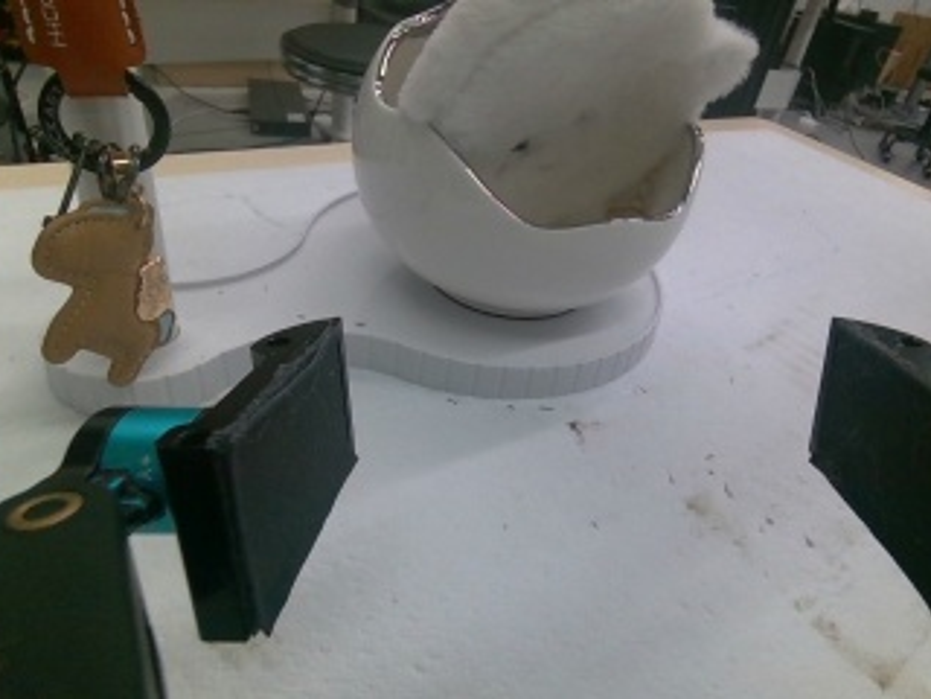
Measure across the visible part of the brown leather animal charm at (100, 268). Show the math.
Physical size ≈ 5.5 cm
Edges: (94, 203), (112, 383)
Apparent size = √((112 - 94)² + (383 - 203)²) = 181 px
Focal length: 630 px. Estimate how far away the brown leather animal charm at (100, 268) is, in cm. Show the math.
Depth = focal length · physical size / apparent size = 630 · 5.5 / 181 = 19.1 cm
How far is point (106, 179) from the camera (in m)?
0.175
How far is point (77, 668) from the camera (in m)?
0.045
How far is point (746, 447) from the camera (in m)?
0.245
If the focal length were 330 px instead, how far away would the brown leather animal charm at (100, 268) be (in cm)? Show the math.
Depth = focal length · physical size / apparent size = 330 · 5.5 / 181 = 10.0 cm
